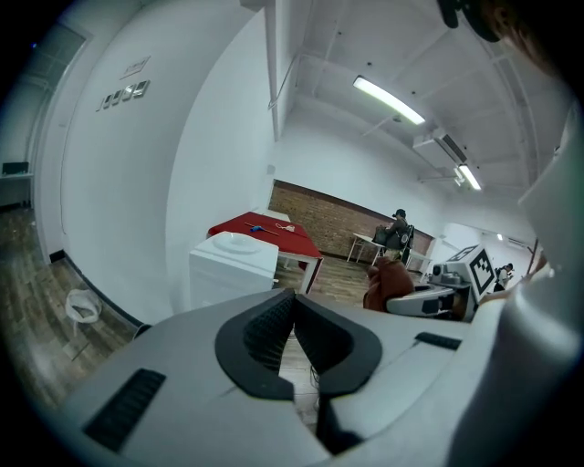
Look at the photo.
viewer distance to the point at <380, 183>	2.9 meters
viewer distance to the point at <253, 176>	1.6 meters
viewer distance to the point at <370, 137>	2.6 meters
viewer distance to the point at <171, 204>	0.4 meters
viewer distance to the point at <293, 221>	3.0 meters
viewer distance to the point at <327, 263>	2.8 meters
